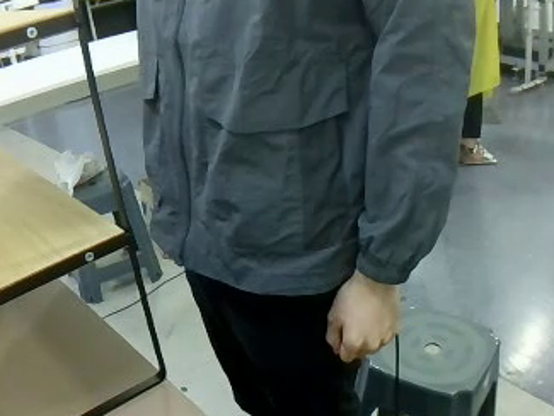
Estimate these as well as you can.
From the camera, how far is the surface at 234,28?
0.62m
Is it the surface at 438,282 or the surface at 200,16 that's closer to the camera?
the surface at 200,16
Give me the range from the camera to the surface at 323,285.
0.73m
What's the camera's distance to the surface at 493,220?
2.55m
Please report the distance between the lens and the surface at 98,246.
0.48m
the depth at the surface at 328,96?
0.64m
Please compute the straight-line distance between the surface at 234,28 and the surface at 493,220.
2.17m
